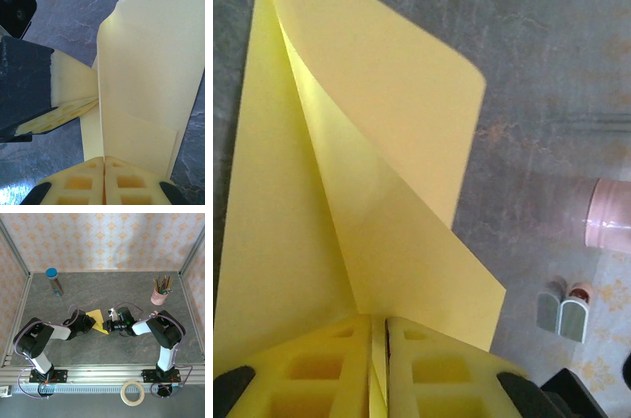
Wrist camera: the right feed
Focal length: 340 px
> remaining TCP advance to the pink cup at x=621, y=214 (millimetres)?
290 millimetres
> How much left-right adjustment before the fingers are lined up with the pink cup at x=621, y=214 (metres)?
right: 0.280 metres
